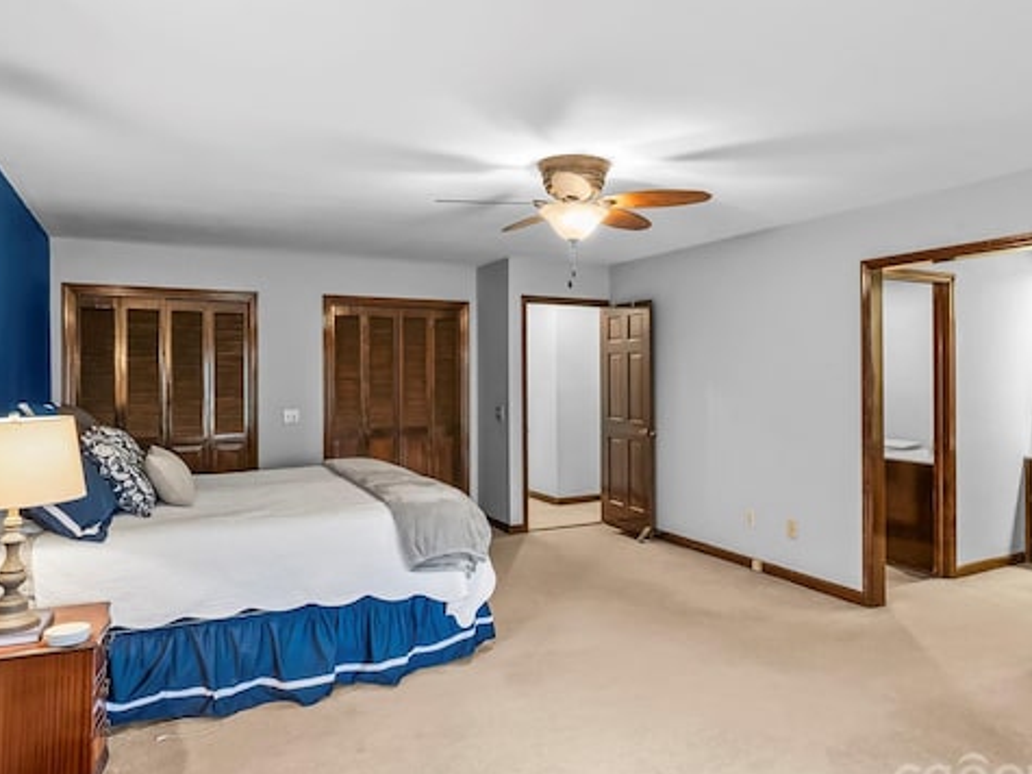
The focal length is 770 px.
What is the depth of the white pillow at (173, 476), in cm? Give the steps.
Opposite edges: (155, 445), (185, 506)
Actual span ≈ 32.5 cm
Span in pixels = √((185 − 155)² + (506 − 445)²) = 68 px
Distance = focal length × actual span ÷ span in pixels = 770 × 32.5 ÷ 68 = 368.0 cm
